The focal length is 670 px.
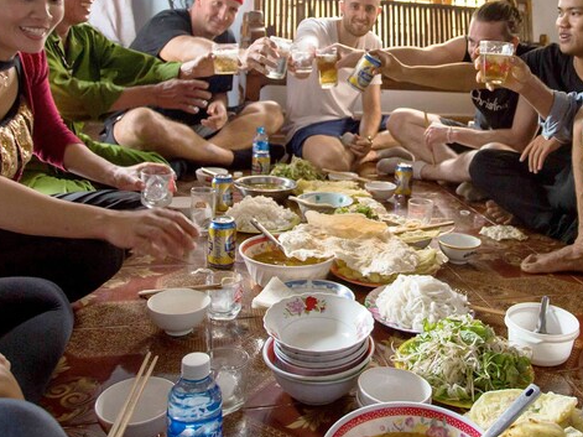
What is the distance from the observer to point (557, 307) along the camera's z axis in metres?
2.27

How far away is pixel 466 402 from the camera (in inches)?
67.8

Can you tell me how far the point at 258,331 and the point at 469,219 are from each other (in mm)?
1845

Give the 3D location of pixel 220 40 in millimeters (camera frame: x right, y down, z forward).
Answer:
(-540, -1402, 5279)

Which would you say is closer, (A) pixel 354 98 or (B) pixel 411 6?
(A) pixel 354 98

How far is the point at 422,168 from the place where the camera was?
4623 mm

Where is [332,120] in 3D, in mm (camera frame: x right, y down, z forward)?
(315, -739, 5001)

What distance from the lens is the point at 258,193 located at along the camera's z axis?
3624mm

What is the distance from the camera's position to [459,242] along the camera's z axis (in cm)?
288

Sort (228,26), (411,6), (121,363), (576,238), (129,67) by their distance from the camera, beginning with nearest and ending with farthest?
(121,363) < (576,238) < (129,67) < (228,26) < (411,6)

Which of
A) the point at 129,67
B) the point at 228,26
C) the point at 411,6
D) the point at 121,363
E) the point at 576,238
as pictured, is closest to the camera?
the point at 121,363

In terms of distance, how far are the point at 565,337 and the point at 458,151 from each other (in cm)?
323

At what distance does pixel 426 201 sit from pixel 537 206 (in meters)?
0.72

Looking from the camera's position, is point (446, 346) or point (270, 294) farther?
point (270, 294)

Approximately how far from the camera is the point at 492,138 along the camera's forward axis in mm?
3965

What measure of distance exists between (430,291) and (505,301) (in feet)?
1.66

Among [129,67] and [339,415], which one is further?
[129,67]

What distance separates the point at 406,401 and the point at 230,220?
114 cm

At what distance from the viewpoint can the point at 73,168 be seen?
2.95m

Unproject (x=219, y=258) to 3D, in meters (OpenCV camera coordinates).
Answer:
(-0.25, 0.14, 2.53)

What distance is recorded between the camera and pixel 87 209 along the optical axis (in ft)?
6.18

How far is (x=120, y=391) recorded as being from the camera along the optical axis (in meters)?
1.73

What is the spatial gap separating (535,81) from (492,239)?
0.81 m
